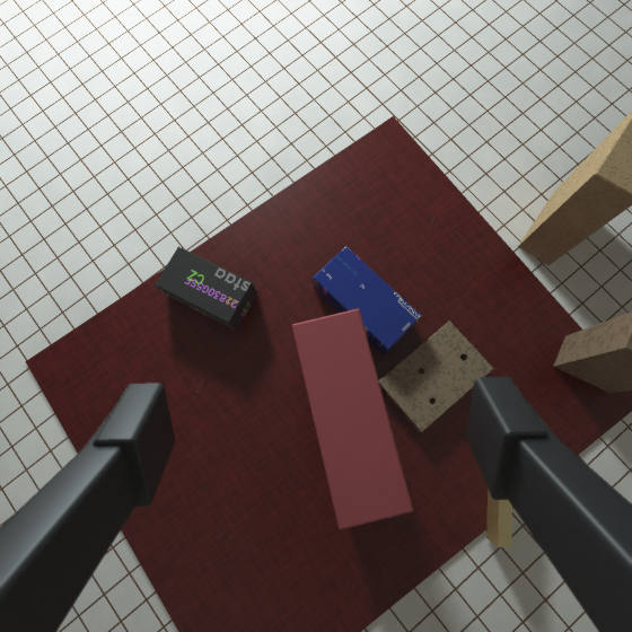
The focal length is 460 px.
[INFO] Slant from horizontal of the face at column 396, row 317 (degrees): 0
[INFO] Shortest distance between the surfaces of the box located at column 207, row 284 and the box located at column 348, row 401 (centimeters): 5.8
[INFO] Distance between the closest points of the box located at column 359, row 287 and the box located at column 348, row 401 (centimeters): 1.6
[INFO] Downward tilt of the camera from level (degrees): 77
